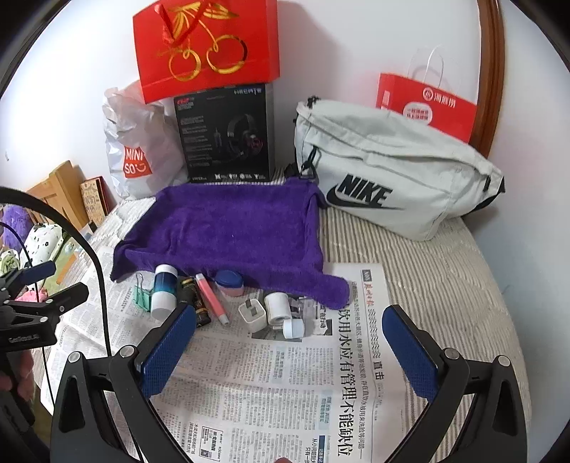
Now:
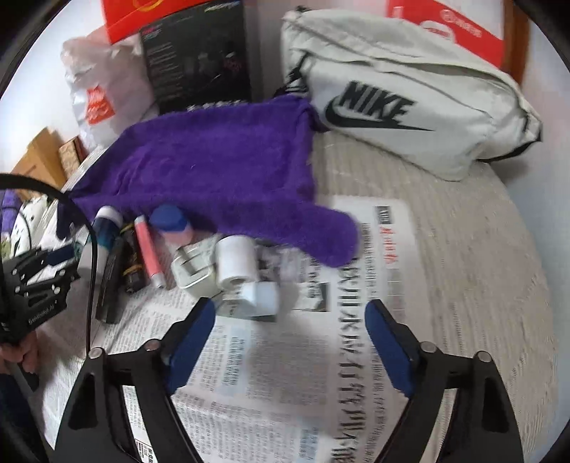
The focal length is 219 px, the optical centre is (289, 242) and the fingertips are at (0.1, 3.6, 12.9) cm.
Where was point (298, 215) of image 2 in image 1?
[314, 280]
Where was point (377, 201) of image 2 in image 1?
[363, 266]
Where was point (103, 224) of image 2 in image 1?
[165, 277]
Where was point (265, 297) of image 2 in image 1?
[297, 328]
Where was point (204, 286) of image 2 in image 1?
[260, 322]
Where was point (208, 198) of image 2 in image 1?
[255, 267]
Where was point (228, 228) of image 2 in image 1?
[267, 286]
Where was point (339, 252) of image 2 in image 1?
[338, 301]
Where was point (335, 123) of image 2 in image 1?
[336, 203]
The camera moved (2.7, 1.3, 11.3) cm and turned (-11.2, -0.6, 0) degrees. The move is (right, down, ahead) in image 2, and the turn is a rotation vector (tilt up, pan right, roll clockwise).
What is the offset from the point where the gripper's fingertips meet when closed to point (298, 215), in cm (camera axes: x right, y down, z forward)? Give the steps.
Match in image 1: (314, 280)
Lens distortion: small
With the camera's turn undone = (314, 280) rotated by (11.2, 0.6, 0) degrees = (316, 237)
Parallax in y = 237 - 215 = 22 px
Pixels from centre = 237 - 242 = -5 px
Depth = (focal length * move down - pixels from centre * move ahead) / parallax = (219 * 1.3 - (-5) * 11.3) / 22 = (284.7 - (-56.5)) / 22 = 341.2 / 22 = 15.5 cm
Right of the camera = (x - centre x) * depth / focal length = (298 - 289) * 15.5 / 219 = 0.6 cm
Down from the camera = (y - centre y) * depth / focal length = (215 - 242) * 15.5 / 219 = -1.9 cm
From the fingertips = (right, down, depth) - fingertips = (0.6, -1.9, 15.5) - (0.1, 3.6, 12.9) = (0.5, -5.5, 2.6) cm
Between the fingers? no
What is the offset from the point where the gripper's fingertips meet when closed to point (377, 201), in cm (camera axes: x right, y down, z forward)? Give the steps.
Match in image 1: (363, 266)
Lens distortion: too large to triangulate
Depth ≈ 19.5 cm
Right of the camera ≈ 8.3 cm
Down from the camera ≈ -4.0 cm
From the fingertips = (right, down, depth) - fingertips = (8.3, -4.0, 19.5) - (0.1, 3.6, 12.9) = (8.2, -7.6, 6.6) cm
Between the fingers? no
